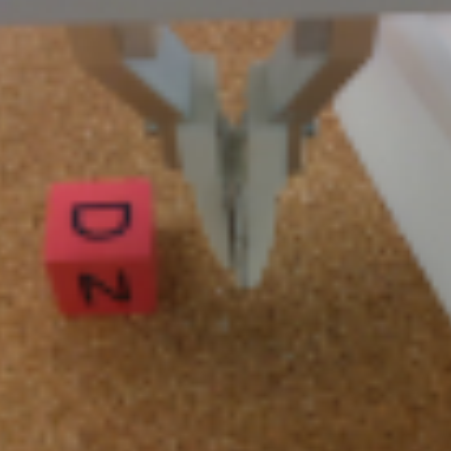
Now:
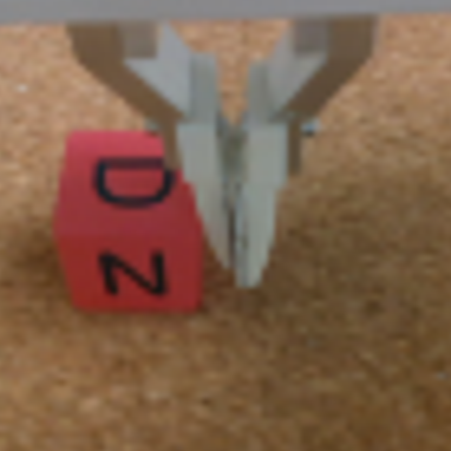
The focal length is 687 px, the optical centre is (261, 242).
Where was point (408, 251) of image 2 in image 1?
[174, 235]
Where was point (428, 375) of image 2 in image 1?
[183, 324]
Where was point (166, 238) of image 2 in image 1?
moved
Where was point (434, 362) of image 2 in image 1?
[188, 314]
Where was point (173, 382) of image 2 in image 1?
out of view
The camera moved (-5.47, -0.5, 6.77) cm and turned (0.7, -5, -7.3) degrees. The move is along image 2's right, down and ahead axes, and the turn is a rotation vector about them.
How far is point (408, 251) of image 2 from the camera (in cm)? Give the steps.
Match in image 1: (174, 235)
Lens distortion: small
Corrected for the turn = (174, 235) rotated by (-0.7, 5, 7.3) degrees = (235, 236)
Disparity in x = 235 - 408 = -173 px
Pixels from centre = 235 - 261 = -26 px
Depth = (focal length * move right - pixels from centre * move ahead) / disparity = (687 * (-5.47) - (-26) * 6.77) / (-173) = (-3757.89 - (-176.02)) / (-173) = -3581.87 / (-173) = 20.7 cm
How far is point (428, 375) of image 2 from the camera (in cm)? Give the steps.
Match in image 1: (183, 324)
Lens distortion: small
Corrected for the turn = (183, 324) rotated by (-0.7, 5, 7.3) degrees = (233, 325)
Disparity in x = 233 - 428 = -195 px
Pixels from centre = 233 - 261 = -28 px
Depth = (focal length * move right - pixels from centre * move ahead) / disparity = (687 * (-5.47) - (-28) * 6.77) / (-195) = (-3757.89 - (-189.56)) / (-195) = -3568.33 / (-195) = 18.3 cm
